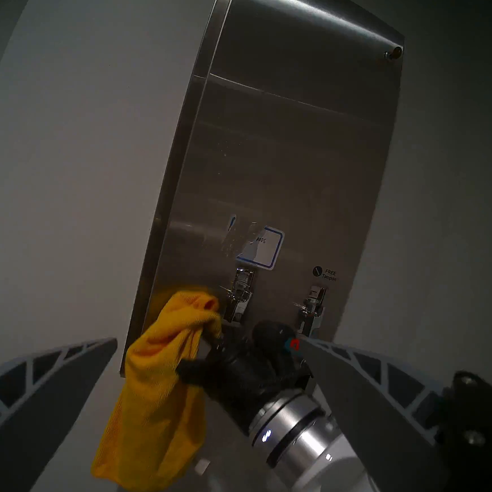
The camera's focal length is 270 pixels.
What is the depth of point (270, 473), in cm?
52.1
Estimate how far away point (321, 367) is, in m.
0.10
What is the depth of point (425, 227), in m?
0.50
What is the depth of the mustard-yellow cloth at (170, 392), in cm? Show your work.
Actual size ≈ 9.7 cm
Edge pixels: (125, 378), (204, 403)
Apparent size = √((204 − 125)² + (403 − 378)²) = 83 px
Distance from the camera = focal length × actual size / apparent size = 270 × 9.7 / 83 = 31.6 cm
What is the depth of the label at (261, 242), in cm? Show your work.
Actual size ≈ 5.8 cm
Edge pixels: (254, 265), (267, 226)
Apparent size = √((267 − 254)² + (265 − 226)²) = 41 px
Distance from the camera = focal length × actual size / apparent size = 270 × 5.8 / 41 = 38.2 cm
